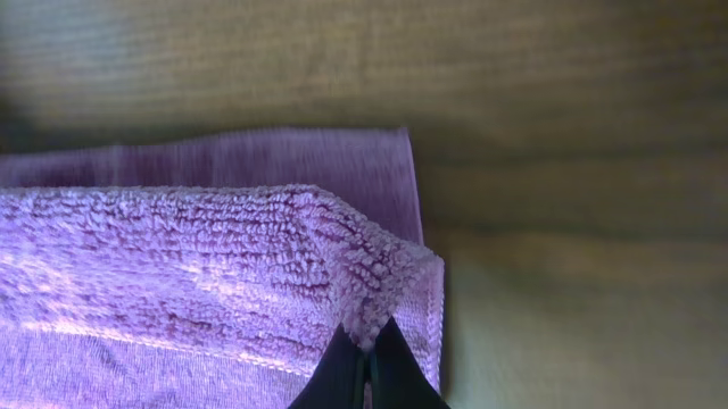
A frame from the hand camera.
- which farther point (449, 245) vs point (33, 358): Point (33, 358).
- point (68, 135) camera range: 8 inches.
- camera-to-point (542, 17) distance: 6 inches.
